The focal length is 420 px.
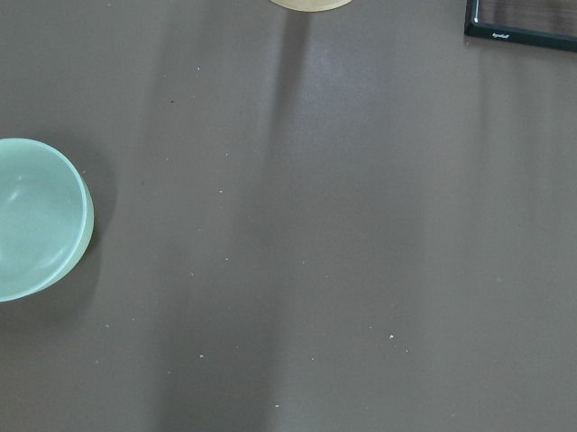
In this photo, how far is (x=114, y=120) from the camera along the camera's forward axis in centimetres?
41.0

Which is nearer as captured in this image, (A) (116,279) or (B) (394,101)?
(A) (116,279)

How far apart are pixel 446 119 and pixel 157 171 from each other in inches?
11.22

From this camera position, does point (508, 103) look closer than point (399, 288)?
No

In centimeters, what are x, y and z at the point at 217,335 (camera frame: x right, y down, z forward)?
(-6.3, 10.6, 36.7)

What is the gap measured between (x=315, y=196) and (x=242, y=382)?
0.581 feet

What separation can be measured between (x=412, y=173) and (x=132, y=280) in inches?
10.93

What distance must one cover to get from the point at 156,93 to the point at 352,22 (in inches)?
8.39

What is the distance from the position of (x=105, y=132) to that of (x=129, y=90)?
0.05m

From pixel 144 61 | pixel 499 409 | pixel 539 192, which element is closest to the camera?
pixel 499 409

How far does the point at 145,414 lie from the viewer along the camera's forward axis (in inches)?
13.94

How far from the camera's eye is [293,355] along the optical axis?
36.3cm

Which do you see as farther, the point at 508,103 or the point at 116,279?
the point at 508,103

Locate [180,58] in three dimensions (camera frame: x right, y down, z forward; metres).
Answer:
(-0.110, -0.158, 0.423)

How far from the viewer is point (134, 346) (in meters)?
0.37

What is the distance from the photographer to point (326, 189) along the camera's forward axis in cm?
39.4

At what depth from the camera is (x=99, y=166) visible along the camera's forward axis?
401 millimetres

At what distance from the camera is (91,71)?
421 millimetres

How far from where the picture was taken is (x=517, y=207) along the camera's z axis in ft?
1.27

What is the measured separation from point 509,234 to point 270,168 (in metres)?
0.23

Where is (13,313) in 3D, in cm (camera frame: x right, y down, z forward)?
(-24.8, 8.9, 37.2)

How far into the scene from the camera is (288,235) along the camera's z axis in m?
0.39

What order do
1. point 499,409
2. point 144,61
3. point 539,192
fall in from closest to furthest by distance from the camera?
1. point 499,409
2. point 539,192
3. point 144,61
